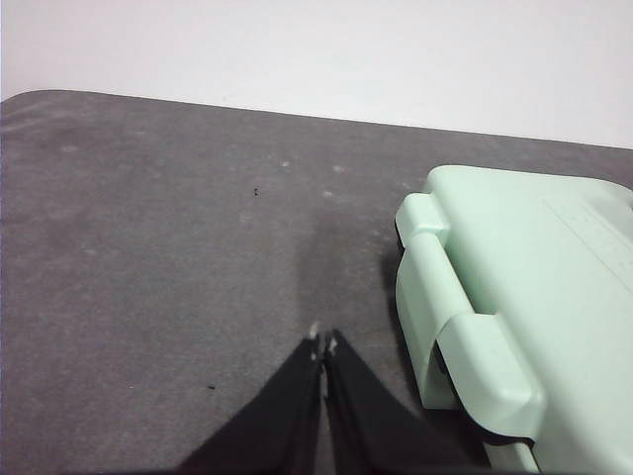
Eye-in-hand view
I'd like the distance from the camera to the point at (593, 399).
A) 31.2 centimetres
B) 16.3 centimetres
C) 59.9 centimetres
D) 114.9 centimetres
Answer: B
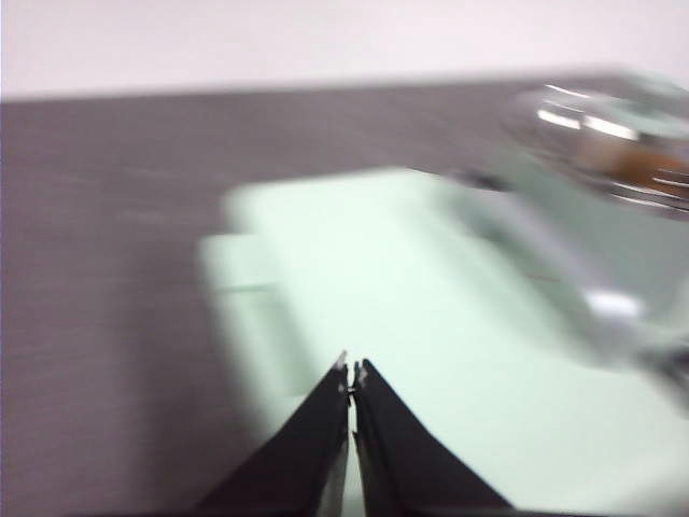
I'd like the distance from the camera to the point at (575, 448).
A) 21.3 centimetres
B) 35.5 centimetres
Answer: A
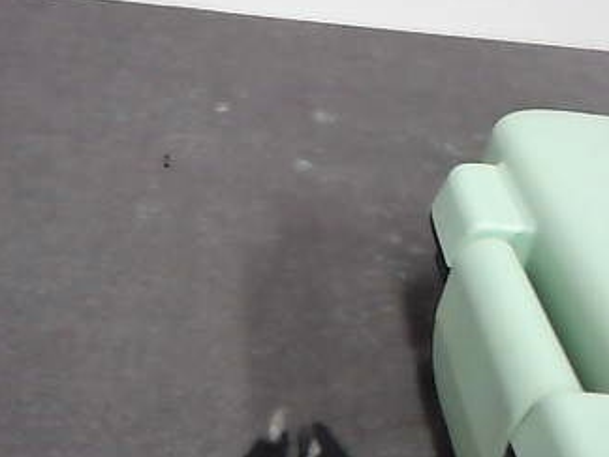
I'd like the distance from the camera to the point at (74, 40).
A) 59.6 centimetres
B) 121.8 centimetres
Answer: A
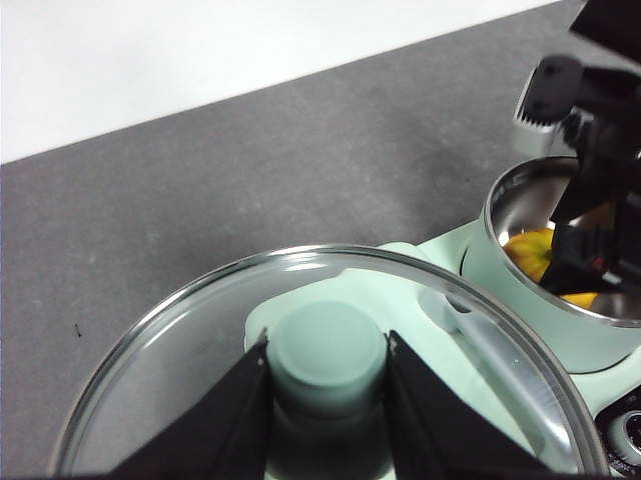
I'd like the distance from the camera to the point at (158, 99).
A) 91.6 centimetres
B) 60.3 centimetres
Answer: B
